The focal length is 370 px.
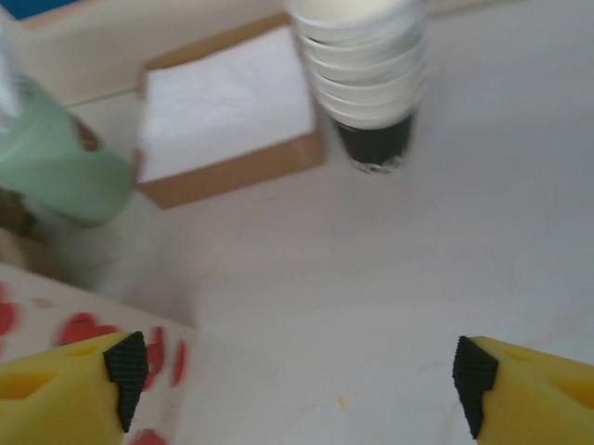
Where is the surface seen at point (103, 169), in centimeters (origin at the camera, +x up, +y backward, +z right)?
(6.2, -42.1, -22.3)

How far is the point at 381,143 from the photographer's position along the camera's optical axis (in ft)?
1.042

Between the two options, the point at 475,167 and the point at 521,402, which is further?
the point at 475,167

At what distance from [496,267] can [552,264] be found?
43 mm

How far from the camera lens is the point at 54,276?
0.373 m

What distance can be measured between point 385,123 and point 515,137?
0.159m

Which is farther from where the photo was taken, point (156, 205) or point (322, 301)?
point (156, 205)

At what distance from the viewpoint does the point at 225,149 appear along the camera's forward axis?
1.275 feet

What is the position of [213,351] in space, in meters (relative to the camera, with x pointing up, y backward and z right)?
(-0.122, -0.344, -0.078)

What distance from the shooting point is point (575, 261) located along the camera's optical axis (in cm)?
29.4

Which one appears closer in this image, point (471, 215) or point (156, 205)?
point (471, 215)

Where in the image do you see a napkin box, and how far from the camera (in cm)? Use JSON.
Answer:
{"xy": [227, 112], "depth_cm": 42.0}

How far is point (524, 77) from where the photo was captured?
0.385 m

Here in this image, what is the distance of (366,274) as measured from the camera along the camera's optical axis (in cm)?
33.7

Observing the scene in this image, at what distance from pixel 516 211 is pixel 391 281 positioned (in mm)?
128

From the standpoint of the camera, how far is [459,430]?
266mm

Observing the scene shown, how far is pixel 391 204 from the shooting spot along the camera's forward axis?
0.361 meters

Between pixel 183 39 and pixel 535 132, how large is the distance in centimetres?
46.3
